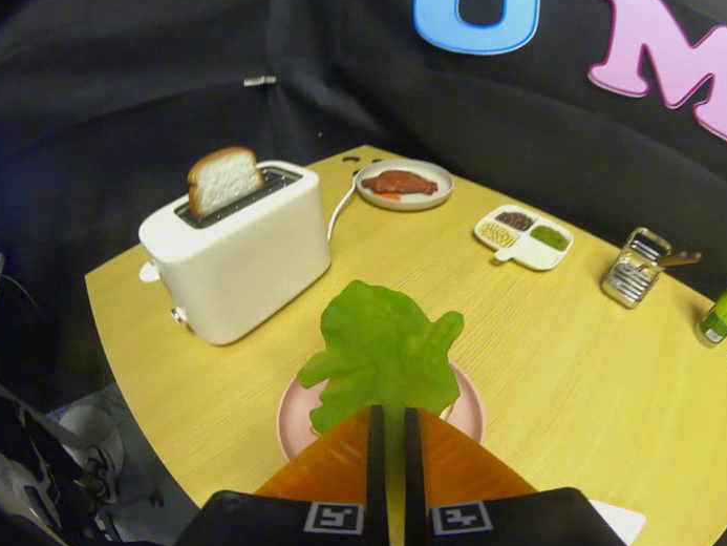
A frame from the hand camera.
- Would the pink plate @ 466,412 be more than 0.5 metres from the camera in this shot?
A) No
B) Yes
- A) No
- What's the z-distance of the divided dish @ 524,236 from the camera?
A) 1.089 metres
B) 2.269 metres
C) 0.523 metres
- C) 0.523 metres
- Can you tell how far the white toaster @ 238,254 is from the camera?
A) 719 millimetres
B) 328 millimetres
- B) 328 millimetres
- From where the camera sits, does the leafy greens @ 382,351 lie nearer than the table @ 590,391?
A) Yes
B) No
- A) Yes
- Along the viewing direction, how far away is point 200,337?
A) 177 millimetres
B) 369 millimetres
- B) 369 millimetres
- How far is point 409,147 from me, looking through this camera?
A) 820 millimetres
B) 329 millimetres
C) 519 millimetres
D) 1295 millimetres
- A) 820 millimetres
